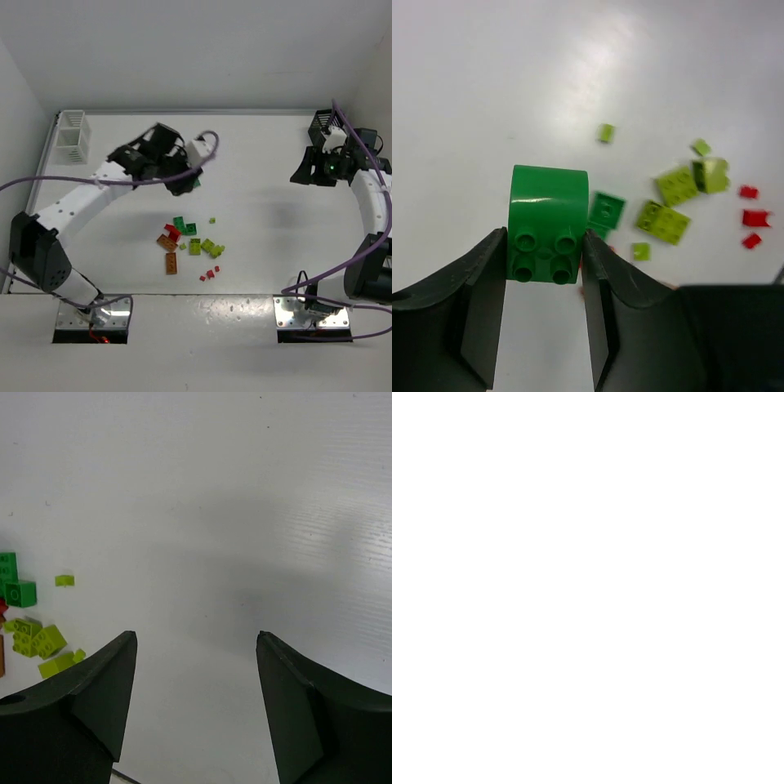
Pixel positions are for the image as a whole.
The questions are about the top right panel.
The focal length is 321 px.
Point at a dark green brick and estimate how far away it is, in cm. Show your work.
Location: (547, 216)
Endpoints: (543, 281), (551, 168)
Apparent size = √((551 - 543)² + (281 - 168)²) = 113 px
Actual size ≈ 5.1 cm
Distance from the camera = focal length · actual size / apparent size = 321 · 5.1 / 113 = 14.5 cm
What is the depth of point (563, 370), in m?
0.365
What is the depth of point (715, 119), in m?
0.323
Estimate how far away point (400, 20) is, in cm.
32.5
